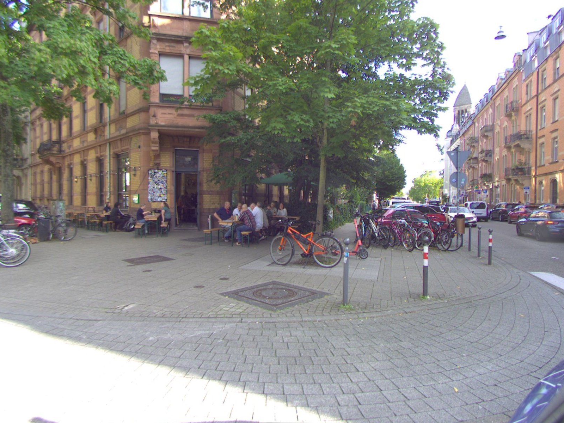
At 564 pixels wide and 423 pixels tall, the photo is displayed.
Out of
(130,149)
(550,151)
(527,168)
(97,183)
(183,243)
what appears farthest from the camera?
(527,168)

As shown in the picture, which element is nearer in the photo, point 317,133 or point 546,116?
point 317,133

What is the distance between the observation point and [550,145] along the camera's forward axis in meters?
32.0

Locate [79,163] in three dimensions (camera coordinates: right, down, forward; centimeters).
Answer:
(-1259, -286, 2126)

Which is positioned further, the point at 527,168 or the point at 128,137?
the point at 527,168

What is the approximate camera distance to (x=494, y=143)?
2034 inches

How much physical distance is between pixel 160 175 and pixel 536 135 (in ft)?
119

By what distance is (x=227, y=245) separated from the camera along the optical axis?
11004mm

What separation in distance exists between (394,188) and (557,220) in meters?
63.3

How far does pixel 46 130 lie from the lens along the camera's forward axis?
26.4 meters

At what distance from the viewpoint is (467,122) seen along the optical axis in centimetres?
7009

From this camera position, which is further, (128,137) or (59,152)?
(59,152)

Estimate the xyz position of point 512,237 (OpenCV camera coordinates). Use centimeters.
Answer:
(1102, 118, 1719)

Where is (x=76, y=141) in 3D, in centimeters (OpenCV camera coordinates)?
(-1299, -423, 2157)

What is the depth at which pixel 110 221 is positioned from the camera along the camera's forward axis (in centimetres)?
1530

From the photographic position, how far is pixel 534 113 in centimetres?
3552

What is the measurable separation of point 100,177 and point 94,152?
1364 millimetres

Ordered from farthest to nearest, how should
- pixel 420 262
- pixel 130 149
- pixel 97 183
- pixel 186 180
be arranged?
pixel 186 180
pixel 97 183
pixel 130 149
pixel 420 262

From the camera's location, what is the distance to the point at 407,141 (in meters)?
14.6

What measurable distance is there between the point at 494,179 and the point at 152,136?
165 feet

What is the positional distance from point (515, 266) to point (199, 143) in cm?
1255

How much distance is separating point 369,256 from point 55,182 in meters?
24.4

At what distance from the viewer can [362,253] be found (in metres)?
9.24
